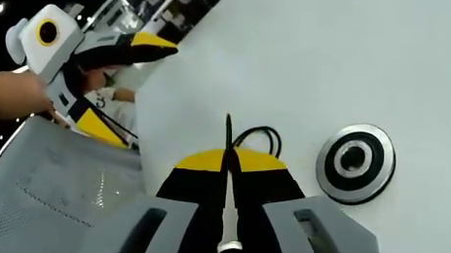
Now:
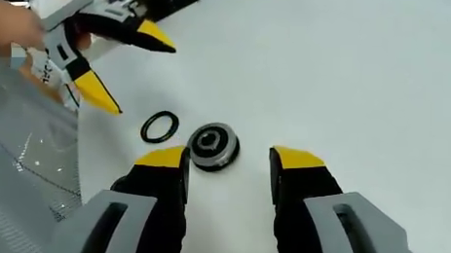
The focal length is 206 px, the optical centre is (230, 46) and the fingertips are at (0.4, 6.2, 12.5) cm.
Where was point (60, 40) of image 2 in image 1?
[61, 88]
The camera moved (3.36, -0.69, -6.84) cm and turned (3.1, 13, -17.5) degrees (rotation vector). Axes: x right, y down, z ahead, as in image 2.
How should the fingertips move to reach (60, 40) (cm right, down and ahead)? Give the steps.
In image 1: (61, 88)
Lens distortion: too large to triangulate
Depth by eye ≈ 16.5 cm
Right of the camera ≈ -18.0 cm
Down from the camera ≈ -0.7 cm
From the fingertips = (right, down, depth) - fingertips = (-18.0, -0.7, 16.5) - (0.4, 6.2, 12.5) = (-18.4, -6.9, 4.0) cm
Between the fingers? no
